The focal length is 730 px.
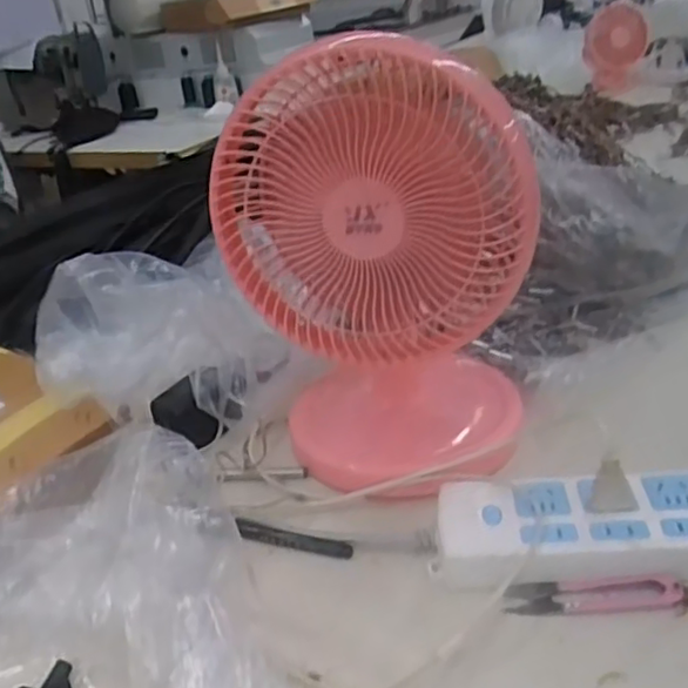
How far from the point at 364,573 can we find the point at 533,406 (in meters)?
0.220

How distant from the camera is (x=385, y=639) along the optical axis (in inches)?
17.00

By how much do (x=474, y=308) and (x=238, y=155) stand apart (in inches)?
7.30

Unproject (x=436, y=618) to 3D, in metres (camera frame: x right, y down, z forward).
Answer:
(0.055, 0.163, 0.435)

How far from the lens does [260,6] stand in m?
2.103

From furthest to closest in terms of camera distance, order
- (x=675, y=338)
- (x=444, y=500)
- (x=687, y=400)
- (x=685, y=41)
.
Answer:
(x=685, y=41) > (x=675, y=338) > (x=687, y=400) > (x=444, y=500)

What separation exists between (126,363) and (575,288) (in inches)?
17.20

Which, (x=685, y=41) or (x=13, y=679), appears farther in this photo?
(x=685, y=41)

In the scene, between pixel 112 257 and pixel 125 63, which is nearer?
pixel 112 257

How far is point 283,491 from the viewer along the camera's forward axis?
56.1 cm

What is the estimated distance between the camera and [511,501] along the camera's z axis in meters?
0.482

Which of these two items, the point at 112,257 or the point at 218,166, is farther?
the point at 112,257

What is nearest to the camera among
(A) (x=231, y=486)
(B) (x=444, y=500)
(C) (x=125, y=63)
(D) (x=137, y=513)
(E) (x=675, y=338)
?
(D) (x=137, y=513)

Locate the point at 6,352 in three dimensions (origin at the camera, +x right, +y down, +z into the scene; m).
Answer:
(-0.307, 0.008, 0.664)

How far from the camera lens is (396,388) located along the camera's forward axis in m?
0.655

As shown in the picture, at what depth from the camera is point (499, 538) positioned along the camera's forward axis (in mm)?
457

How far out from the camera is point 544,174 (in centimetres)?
70.6

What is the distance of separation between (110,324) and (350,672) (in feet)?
1.082

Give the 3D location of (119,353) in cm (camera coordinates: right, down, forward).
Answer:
(-18.3, 0.8, 59.4)

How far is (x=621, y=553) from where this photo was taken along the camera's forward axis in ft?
1.449

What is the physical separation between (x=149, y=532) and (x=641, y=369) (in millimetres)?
456

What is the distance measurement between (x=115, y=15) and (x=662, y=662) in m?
2.389

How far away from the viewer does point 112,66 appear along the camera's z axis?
2.358m
